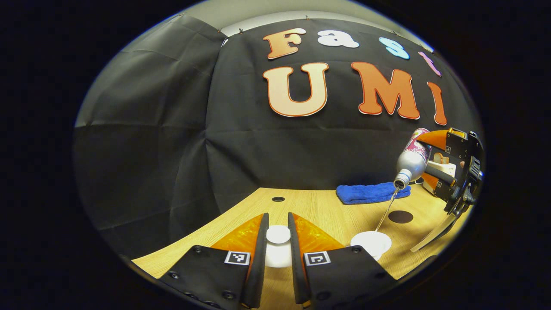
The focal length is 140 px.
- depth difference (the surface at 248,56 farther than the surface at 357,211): 190 mm
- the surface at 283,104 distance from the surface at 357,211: 593 mm
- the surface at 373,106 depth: 457 mm
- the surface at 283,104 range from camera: 600 mm
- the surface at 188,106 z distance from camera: 496 mm
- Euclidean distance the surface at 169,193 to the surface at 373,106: 947 mm
